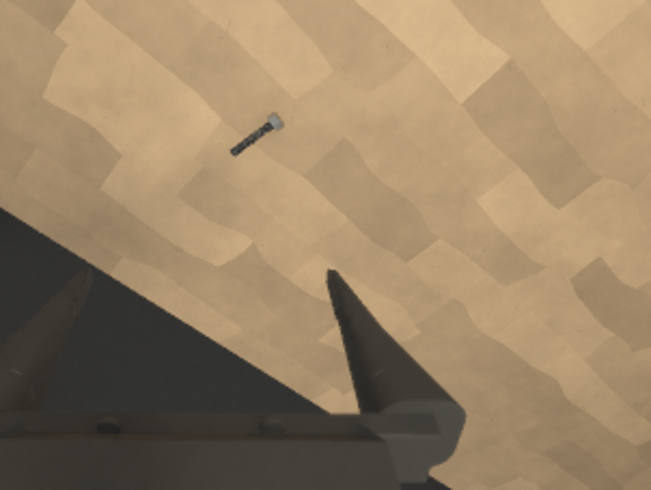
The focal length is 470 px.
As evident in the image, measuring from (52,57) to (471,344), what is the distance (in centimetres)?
50.4

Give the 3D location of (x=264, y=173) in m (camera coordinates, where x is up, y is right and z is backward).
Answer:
(0.064, -0.057, -0.410)

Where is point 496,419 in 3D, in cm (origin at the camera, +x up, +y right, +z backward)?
(-21.0, 19.9, -64.7)

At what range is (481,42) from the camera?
374 mm

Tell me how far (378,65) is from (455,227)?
0.577 feet

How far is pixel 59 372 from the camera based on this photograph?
1544 mm

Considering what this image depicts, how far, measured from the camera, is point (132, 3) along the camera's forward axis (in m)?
0.314

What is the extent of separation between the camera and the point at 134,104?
356 millimetres

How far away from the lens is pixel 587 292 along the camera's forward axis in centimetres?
53.9

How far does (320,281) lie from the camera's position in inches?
19.21

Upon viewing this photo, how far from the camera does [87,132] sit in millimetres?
362

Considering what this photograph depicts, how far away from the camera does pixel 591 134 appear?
0.435 m

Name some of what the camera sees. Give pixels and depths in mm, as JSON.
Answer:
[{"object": "bolt", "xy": [259, 132], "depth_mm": 376}]
